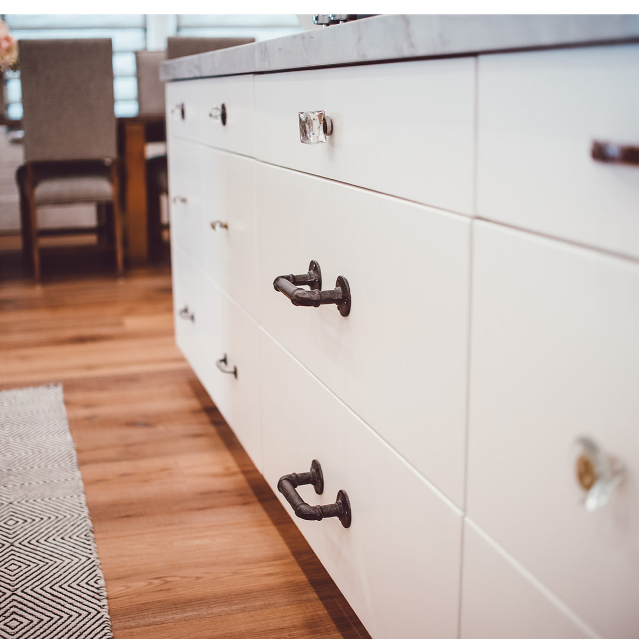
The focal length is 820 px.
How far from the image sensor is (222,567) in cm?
127

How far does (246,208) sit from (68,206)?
3821mm

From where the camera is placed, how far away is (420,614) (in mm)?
768

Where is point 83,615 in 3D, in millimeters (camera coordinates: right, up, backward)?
(-329, -413, -1130)

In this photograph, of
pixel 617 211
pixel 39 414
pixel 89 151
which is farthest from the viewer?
pixel 89 151

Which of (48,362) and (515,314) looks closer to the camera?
(515,314)

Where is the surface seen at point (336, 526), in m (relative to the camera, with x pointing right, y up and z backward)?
(0.02, -0.25, -1.00)

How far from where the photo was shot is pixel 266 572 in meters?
1.25

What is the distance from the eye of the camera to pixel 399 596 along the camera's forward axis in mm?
817

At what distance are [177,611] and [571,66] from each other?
93 cm

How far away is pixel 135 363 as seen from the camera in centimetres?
234

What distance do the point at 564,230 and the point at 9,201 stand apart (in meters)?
4.74

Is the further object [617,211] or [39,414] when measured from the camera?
[39,414]

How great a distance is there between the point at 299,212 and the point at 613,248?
61cm

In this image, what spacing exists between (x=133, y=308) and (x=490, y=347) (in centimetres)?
253

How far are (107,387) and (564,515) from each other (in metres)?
1.76

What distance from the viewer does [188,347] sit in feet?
6.66

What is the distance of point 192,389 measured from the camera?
2.12 metres

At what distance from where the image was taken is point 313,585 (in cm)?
121

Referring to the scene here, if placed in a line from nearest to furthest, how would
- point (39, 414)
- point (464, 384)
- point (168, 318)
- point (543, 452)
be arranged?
point (543, 452), point (464, 384), point (39, 414), point (168, 318)

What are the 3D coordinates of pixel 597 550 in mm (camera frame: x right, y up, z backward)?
(167, -139, -499)

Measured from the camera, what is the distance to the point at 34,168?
3577 millimetres
